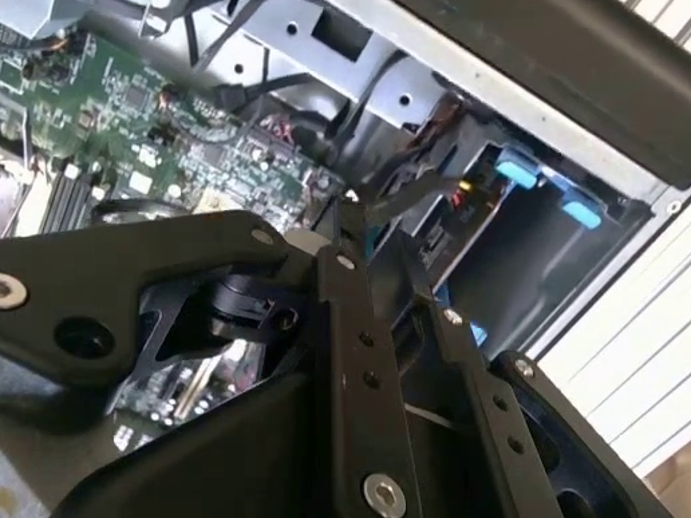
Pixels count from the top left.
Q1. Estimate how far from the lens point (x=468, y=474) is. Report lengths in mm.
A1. approx. 80 mm

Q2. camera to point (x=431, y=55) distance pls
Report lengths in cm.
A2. approx. 17.7 cm

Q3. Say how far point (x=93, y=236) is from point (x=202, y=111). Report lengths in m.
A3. approx. 0.275 m

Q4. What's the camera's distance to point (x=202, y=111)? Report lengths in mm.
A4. approx. 339 mm

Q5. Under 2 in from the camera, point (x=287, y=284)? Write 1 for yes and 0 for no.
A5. 0

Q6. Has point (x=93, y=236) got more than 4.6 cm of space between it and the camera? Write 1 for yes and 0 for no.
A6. 1

